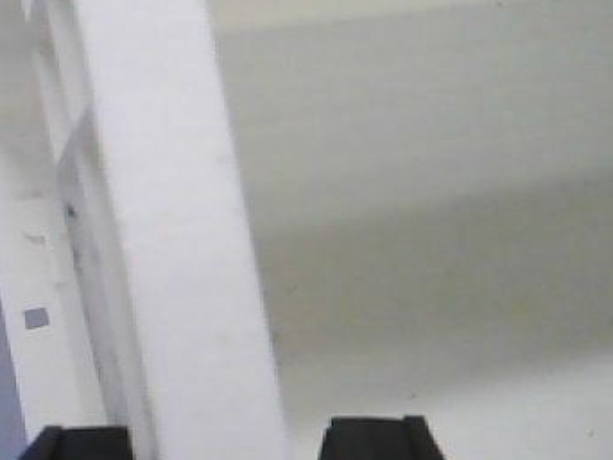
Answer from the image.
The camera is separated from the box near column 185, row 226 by 0.092 m.
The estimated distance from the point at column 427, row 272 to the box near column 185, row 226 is 0.273 m.
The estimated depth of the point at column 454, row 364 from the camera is 0.350 m.
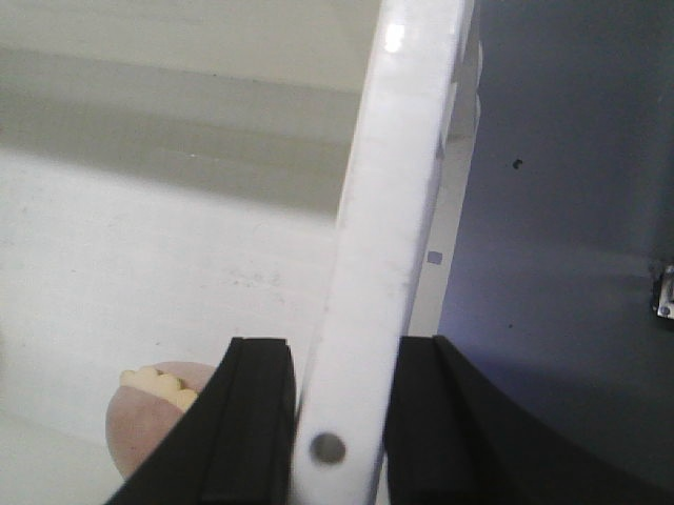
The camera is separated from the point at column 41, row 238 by 0.378 m.
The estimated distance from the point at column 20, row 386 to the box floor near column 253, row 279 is 0.192 m.
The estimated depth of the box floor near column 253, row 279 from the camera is 0.327 m.
